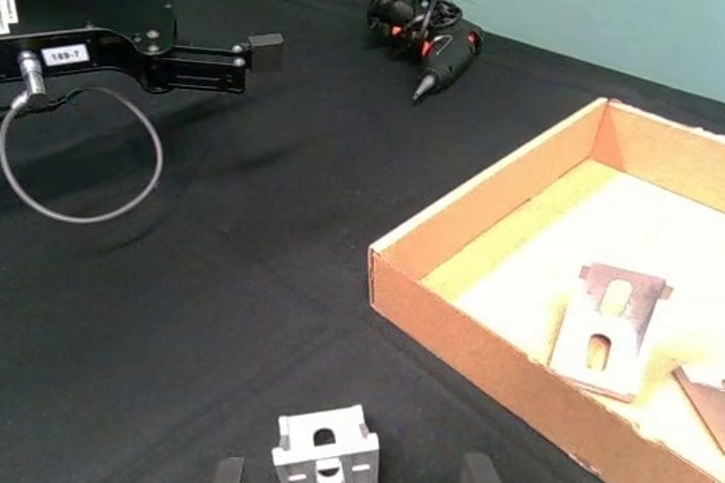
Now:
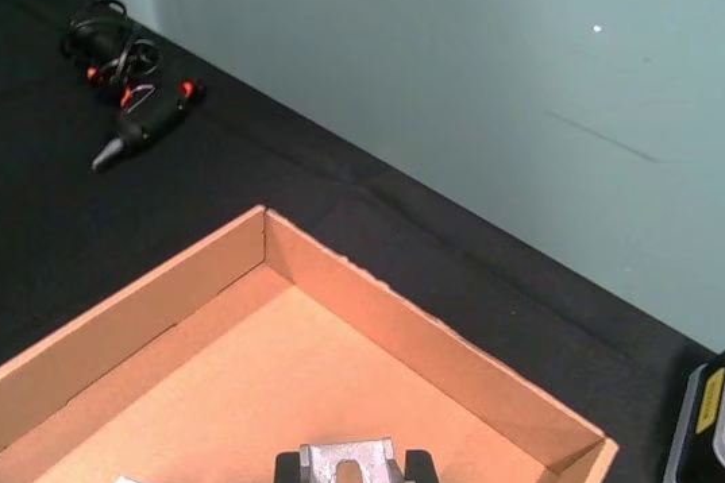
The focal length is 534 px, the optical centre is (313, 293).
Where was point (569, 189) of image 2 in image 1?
out of view
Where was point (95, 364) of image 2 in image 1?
[486, 217]
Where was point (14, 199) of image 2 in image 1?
[354, 124]
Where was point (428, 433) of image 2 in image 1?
out of view
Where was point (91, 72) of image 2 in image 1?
[396, 29]
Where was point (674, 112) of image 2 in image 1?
out of view
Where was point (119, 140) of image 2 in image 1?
[431, 77]
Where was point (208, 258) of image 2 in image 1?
[564, 139]
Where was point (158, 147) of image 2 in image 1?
[456, 86]
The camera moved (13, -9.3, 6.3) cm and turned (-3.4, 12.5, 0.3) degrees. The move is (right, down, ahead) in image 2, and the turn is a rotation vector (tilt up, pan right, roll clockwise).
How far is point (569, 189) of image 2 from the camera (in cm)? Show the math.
Match in image 1: out of view, so can't triangulate
Estimated depth ≈ 59.0 cm
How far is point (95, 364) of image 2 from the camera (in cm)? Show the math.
Match in image 1: (486, 217)
Lens distortion: small
With the camera's turn undone = (486, 217) rotated by (3.4, -12.5, -0.3) degrees = (365, 188)
Shift in x = 365 − 95 = 270 px
Pixels from centre = 365 − 313 = 52 px
Depth = (focal length × move right − pixels from centre × move ahead) / shift = (534 × 13 − 52 × 6.3) / 270 = (6942 − 327.6) / 270 = 6614.4 / 270 = 24.5 cm
